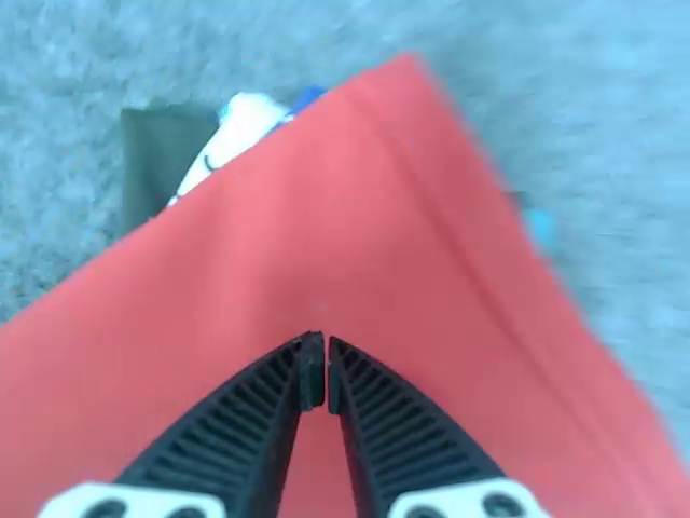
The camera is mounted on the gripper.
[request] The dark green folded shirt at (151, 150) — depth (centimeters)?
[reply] 18.1 centimeters.
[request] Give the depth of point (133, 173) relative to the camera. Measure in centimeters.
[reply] It's roughly 18.0 centimeters from the lens.
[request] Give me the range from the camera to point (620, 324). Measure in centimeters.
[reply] Approximately 26.7 centimeters.
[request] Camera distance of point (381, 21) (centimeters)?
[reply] 20.5 centimeters, roughly.
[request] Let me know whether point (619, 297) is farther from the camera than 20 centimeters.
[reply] yes
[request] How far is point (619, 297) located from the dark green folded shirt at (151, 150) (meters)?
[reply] About 0.242 meters.
